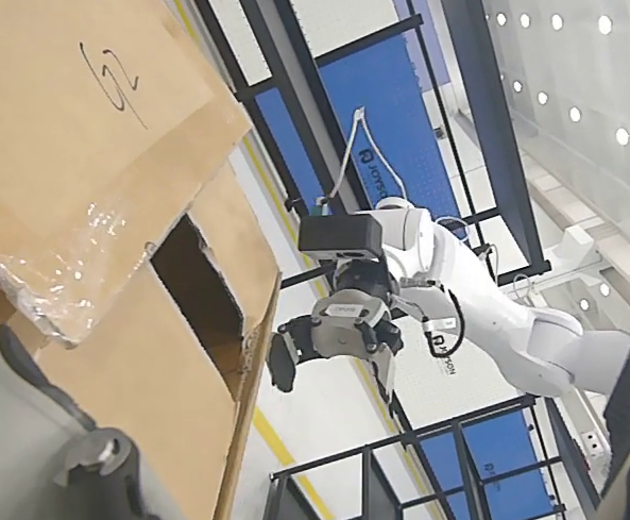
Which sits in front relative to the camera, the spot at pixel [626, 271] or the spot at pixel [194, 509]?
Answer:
the spot at pixel [194, 509]
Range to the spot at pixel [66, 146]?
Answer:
around 8.1 inches
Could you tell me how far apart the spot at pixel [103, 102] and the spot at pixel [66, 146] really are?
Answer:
around 2.0 inches
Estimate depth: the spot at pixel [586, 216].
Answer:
around 219.0 inches
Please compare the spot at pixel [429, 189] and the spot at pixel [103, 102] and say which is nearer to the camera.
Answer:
the spot at pixel [103, 102]
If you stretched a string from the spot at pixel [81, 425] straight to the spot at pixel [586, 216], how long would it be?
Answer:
around 250.1 inches
